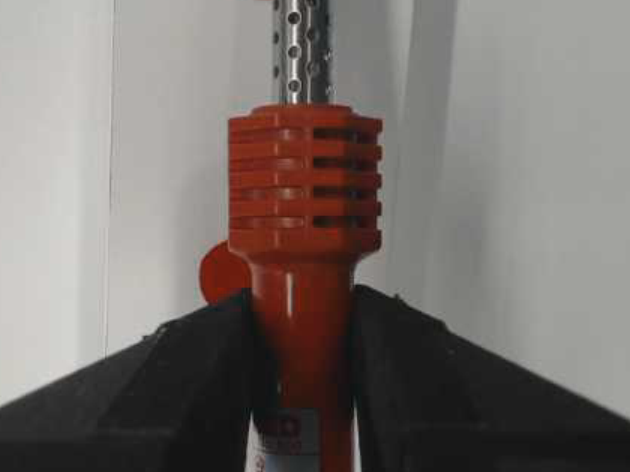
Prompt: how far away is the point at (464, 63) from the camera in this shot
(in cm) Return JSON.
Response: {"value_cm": 20.1}

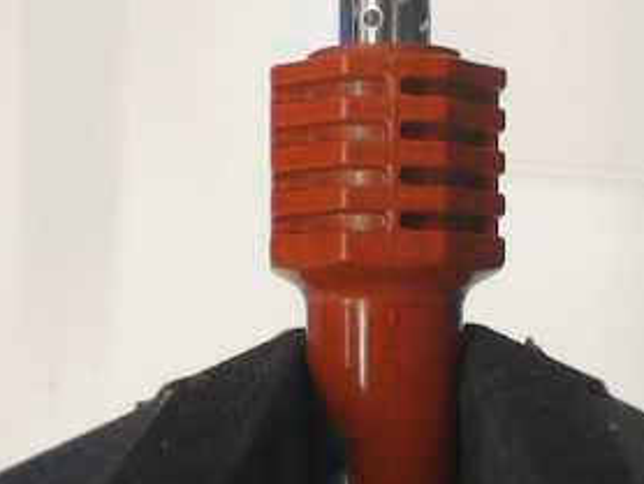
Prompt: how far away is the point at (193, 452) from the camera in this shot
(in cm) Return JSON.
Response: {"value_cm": 10.7}

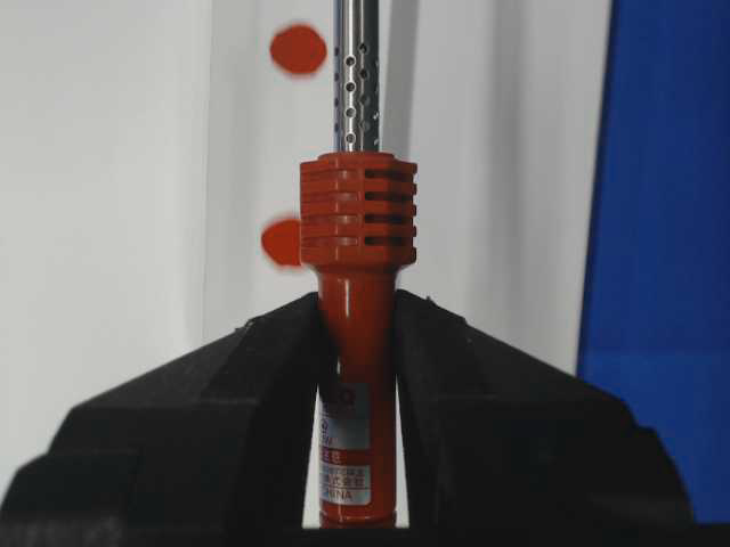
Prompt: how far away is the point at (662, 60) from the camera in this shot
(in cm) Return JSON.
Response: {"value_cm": 26.6}

